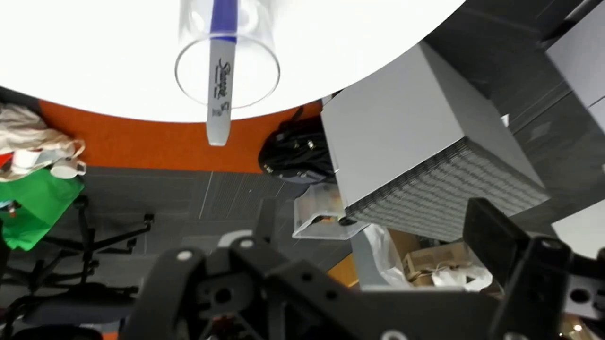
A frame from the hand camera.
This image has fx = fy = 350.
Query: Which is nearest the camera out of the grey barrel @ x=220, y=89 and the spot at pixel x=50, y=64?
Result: The grey barrel @ x=220, y=89
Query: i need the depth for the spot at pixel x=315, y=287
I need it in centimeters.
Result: Roughly 8.8 centimeters
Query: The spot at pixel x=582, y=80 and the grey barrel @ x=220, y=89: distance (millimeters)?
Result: Roughly 1613 millimeters
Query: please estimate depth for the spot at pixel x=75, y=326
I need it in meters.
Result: Roughly 2.363 meters
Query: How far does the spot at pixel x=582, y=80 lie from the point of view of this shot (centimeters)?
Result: Roughly 135.4 centimeters
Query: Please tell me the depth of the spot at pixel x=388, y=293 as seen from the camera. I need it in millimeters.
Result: Roughly 95 millimeters
